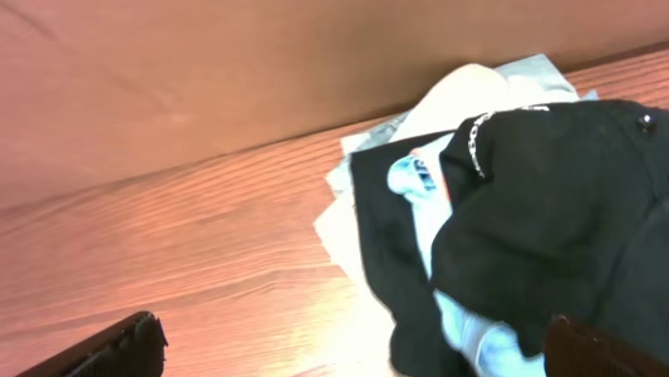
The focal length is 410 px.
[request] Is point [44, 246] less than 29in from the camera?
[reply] yep
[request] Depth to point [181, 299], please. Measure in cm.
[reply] Measured from the camera, point [181, 299] is 46.6cm away.
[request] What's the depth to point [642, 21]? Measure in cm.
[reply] Point [642, 21] sits 39.2cm from the camera.
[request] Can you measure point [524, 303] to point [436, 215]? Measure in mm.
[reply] Taking depth into account, point [524, 303] and point [436, 215] are 80mm apart.
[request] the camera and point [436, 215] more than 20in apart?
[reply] nope
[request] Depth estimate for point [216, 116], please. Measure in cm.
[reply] The distance between the lens and point [216, 116] is 41.8cm.
